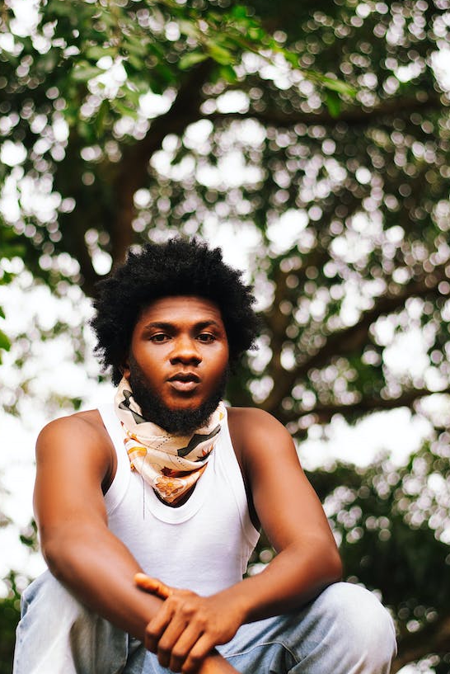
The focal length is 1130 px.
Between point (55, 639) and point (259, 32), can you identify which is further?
point (259, 32)

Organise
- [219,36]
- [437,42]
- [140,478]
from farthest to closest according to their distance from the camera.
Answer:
[437,42]
[219,36]
[140,478]

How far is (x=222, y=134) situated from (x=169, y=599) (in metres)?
6.64

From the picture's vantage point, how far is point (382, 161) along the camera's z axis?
26.7 ft

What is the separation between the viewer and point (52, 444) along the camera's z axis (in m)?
2.53

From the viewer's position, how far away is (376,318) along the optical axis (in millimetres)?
7832

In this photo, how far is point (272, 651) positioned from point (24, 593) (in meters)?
0.55

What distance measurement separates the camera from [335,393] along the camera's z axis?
864 cm

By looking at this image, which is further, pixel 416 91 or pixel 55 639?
pixel 416 91

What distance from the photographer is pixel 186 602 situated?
2125 millimetres

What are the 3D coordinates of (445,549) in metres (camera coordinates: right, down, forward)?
(1.36, 1.32, 7.00)

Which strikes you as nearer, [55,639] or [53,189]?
[55,639]

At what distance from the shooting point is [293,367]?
26.4 ft

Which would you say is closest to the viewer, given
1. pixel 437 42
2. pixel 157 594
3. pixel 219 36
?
pixel 157 594

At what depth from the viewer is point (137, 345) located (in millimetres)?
2787

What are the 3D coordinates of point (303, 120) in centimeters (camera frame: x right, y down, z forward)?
(52, -144, 756)

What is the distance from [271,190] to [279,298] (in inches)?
34.1

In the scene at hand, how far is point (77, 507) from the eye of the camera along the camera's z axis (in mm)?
2381

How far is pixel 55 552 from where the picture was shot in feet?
7.43

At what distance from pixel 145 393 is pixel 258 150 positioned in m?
5.84

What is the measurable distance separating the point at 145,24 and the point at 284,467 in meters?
5.11

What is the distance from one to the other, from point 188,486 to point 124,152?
18.8 ft

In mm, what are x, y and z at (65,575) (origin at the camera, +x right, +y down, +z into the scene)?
(-318, 475, 2242)
